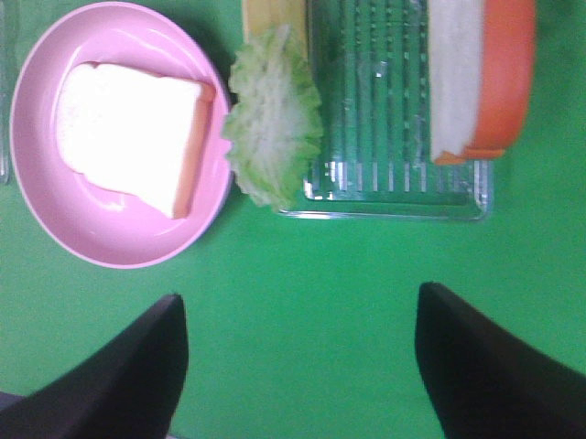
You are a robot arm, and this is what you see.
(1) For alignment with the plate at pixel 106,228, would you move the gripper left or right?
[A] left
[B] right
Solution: A
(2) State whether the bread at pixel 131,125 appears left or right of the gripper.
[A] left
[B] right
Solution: A
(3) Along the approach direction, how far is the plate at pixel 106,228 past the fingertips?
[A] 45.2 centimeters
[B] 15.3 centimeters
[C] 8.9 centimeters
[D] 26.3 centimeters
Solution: D
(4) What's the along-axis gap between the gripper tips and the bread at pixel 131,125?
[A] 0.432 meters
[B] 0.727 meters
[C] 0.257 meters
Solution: C
